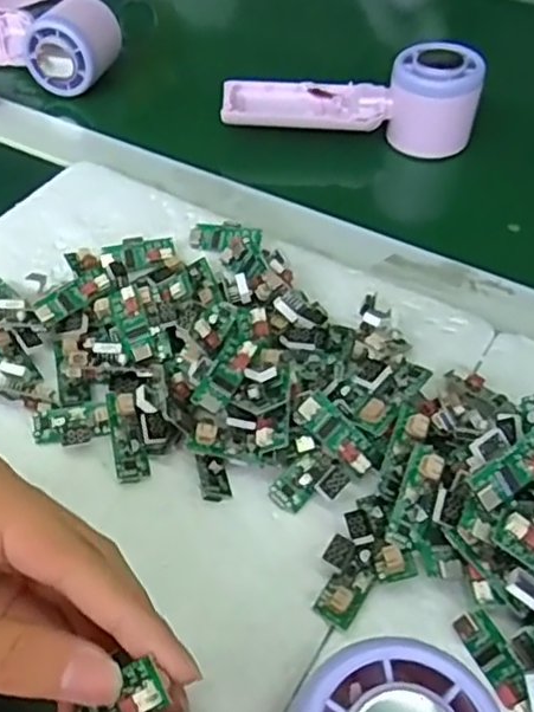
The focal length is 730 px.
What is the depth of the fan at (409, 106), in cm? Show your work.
Edges: (223, 83), (473, 126)
Actual span ~ 16.9 cm
Span in pixels = sqrt((473 - 223)**2 + (126 - 83)**2) = 254 px
Depth = focal length * actual span / span in pixels = 730 * 16.9 / 254 = 48.6 cm
